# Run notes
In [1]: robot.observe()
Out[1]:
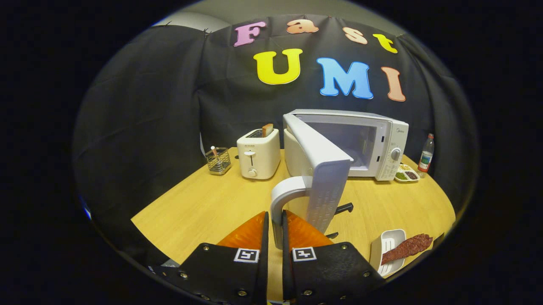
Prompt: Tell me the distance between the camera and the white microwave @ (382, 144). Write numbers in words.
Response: Thirty-four centimetres.

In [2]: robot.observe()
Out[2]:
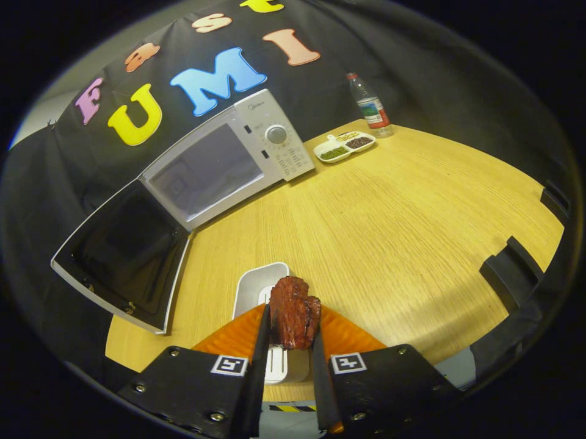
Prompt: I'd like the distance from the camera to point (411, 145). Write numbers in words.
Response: Thirty-six centimetres.

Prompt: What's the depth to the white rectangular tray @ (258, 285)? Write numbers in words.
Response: Twenty-three centimetres.

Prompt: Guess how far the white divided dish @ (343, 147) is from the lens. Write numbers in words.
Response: Forty-five centimetres.

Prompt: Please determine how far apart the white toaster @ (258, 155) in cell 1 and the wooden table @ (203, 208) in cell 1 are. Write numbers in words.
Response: Twenty-seven centimetres.

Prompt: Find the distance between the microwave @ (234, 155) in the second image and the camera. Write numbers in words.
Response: Forty centimetres.

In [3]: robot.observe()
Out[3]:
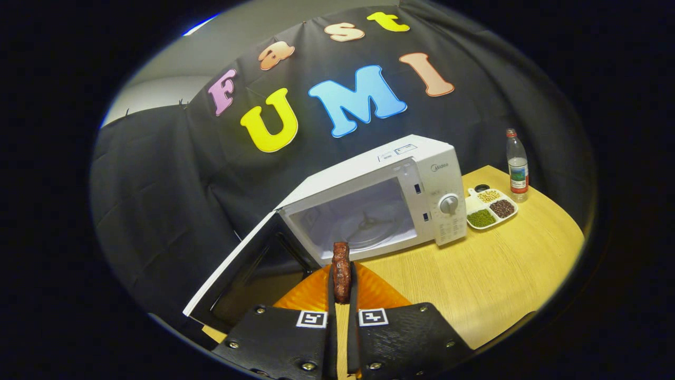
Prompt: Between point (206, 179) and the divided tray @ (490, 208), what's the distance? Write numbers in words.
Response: One hundred thirty-five centimetres.

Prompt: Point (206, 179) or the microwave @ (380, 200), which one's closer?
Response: The microwave @ (380, 200).

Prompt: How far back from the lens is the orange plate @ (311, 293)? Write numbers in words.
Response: Nine centimetres.

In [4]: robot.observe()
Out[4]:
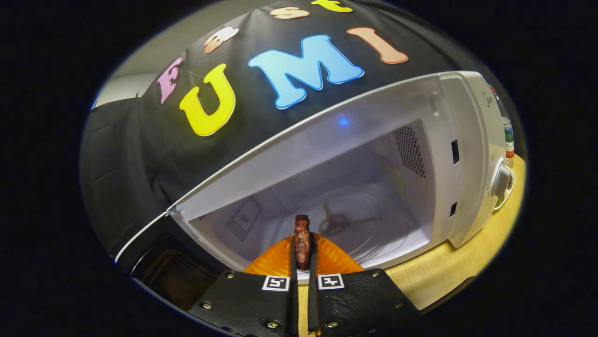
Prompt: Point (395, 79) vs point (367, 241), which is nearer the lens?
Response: Point (367, 241).

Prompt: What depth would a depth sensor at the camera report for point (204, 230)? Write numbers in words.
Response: Sixteen centimetres.

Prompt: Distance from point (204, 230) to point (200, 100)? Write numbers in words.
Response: Sixty-three centimetres.

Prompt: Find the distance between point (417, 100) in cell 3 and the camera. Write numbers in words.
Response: Fifty-six centimetres.

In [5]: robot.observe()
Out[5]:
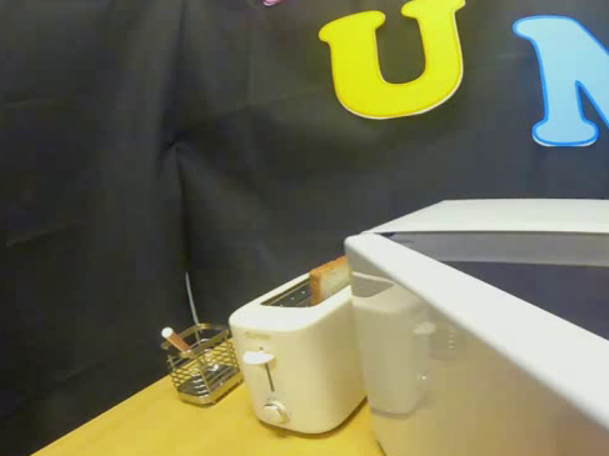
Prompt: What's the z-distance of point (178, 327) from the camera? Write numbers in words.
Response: One hundred three centimetres.

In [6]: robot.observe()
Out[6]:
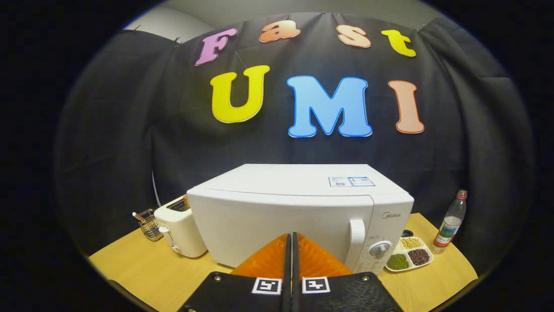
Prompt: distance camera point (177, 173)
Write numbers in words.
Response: Eighty centimetres.

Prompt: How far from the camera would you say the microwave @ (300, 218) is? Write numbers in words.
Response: Twenty-one centimetres.

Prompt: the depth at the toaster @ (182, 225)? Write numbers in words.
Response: Thirty-two centimetres.

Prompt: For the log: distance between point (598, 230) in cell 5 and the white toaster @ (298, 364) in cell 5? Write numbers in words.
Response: Thirty-one centimetres.

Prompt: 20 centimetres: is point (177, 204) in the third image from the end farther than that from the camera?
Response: No.

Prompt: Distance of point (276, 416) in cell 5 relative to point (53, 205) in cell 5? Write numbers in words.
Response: Seventy-three centimetres.

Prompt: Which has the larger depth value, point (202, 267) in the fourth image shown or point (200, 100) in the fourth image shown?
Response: Point (202, 267) in the fourth image shown.

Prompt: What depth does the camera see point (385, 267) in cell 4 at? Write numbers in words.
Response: Fifteen centimetres.

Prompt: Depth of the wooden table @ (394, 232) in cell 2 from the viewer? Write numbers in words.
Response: Twenty-three centimetres.

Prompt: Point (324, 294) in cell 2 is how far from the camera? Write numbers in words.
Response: Twenty-one centimetres.

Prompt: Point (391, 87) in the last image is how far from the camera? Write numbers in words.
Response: Fifty-four centimetres.

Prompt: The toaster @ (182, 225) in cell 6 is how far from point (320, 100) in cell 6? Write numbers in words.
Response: Sixty-nine centimetres.

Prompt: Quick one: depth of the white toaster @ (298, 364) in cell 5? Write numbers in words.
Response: Thirty-nine centimetres.

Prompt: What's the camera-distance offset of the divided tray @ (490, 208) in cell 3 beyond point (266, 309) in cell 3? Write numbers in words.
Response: Twenty-seven centimetres.

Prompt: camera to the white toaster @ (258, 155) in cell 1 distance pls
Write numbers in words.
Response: Forty-six centimetres.

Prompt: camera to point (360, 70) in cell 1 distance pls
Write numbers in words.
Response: Fifty-six centimetres.

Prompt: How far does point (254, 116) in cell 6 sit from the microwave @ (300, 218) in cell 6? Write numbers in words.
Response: Fifty-nine centimetres.

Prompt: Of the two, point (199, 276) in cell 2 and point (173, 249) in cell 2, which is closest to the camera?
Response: Point (199, 276) in cell 2.

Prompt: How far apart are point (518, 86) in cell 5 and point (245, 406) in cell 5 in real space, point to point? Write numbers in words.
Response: Seventy-five centimetres.

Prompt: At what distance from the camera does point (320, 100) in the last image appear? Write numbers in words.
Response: Sixty-three centimetres.

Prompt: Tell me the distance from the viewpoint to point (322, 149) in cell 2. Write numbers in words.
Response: Fifty centimetres.

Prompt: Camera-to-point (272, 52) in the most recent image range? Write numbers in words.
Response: Sixty-seven centimetres.

